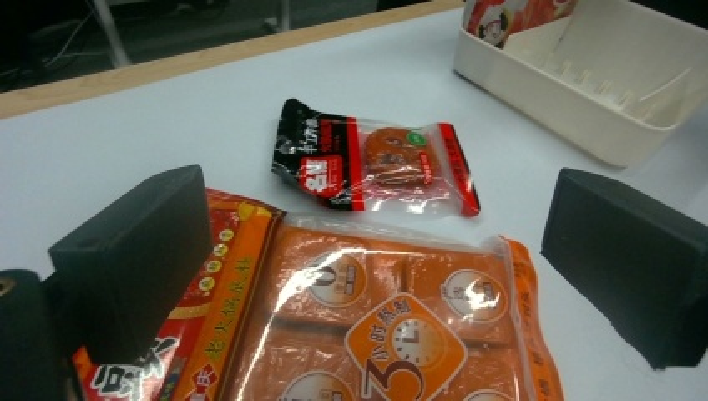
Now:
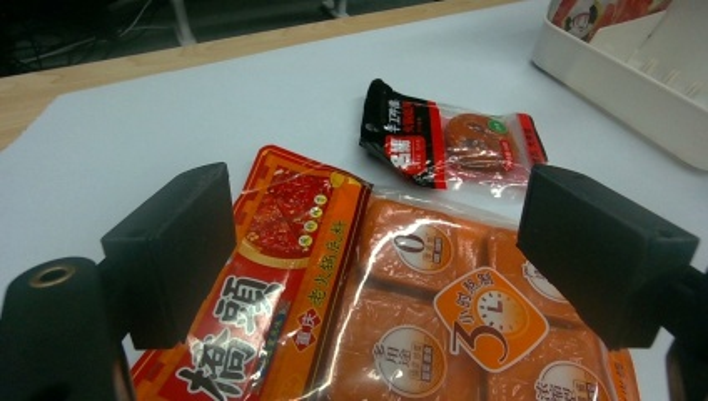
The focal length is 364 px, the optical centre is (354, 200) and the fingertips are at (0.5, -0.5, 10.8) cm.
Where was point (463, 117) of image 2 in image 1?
[381, 132]
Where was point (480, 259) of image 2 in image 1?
[397, 285]
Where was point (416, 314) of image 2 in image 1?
[325, 357]
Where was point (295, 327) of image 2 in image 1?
[188, 389]
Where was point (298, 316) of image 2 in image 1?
[192, 375]
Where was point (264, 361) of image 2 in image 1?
out of view
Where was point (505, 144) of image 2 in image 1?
[424, 157]
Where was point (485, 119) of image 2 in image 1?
[403, 132]
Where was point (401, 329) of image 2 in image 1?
[308, 376]
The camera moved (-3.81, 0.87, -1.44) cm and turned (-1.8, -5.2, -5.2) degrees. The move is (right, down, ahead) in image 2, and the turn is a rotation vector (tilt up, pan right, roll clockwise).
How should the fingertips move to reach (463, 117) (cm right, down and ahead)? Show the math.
Match in image 1: (381, 132)
Lens distortion: small
With the camera's turn undone = (381, 132) rotated by (1.8, 5.2, 5.2) degrees = (421, 124)
Disparity in x = 421 - 463 = -42 px
Pixels from centre = 421 - 354 = 67 px
Depth = (focal length * move right - pixels from centre * move ahead) / disparity = (364 * (-3.81) - 67 * (-1.44)) / (-42) = (-1386.84 - (-96.48)) / (-42) = -1290.36 / (-42) = 30.7 cm
Right of the camera = (x - centre x) * depth / focal length = (463 - 354) * 30.7 / 364 = 9.2 cm
Down from the camera = (y - centre y) * depth / focal length = (117 - 200) * 30.7 / 364 = -7.0 cm
From the fingertips = (right, down, depth) - fingertips = (9.2, -7.0, 30.7) - (0.5, -0.5, 10.8) = (8.7, -6.5, 19.9) cm
If I closed now, would that point be between the fingertips? no
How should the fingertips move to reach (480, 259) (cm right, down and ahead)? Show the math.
Match in image 1: (397, 285)
Lens distortion: small
With the camera's turn undone = (397, 285) rotated by (1.8, 5.2, 5.2) degrees = (423, 279)
Disparity in x = 423 - 480 = -57 px
Pixels from centre = 423 - 354 = 69 px
Depth = (focal length * move right - pixels from centre * move ahead) / disparity = (364 * (-3.81) - 69 * (-1.44)) / (-57) = (-1386.84 - (-99.36)) / (-57) = -1287.48 / (-57) = 22.6 cm
Right of the camera = (x - centre x) * depth / focal length = (480 - 354) * 22.6 / 364 = 7.8 cm
Down from the camera = (y - centre y) * depth / focal length = (259 - 200) * 22.6 / 364 = 3.7 cm
From the fingertips = (right, down, depth) - fingertips = (7.8, 3.7, 22.6) - (0.5, -0.5, 10.8) = (7.3, 4.2, 11.8) cm
If I closed now, would that point be between the fingertips? no
